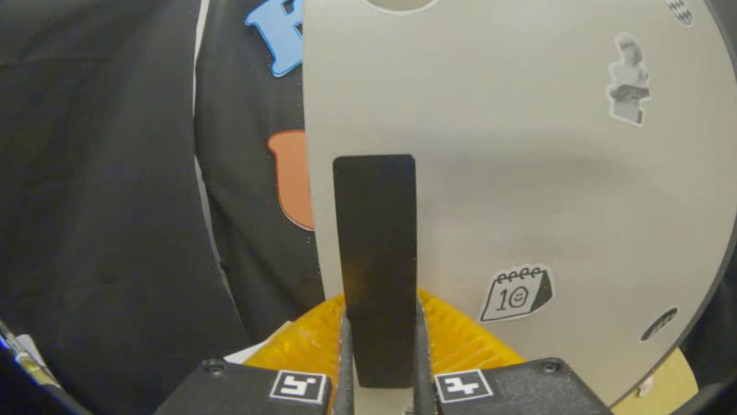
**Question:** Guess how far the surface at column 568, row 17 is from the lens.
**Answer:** 11.7 centimeters.

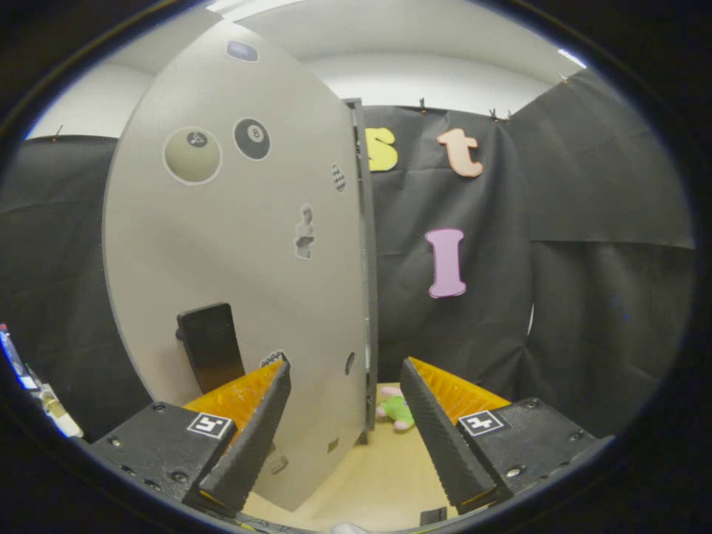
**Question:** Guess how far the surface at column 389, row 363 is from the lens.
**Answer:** 102.4 centimeters.

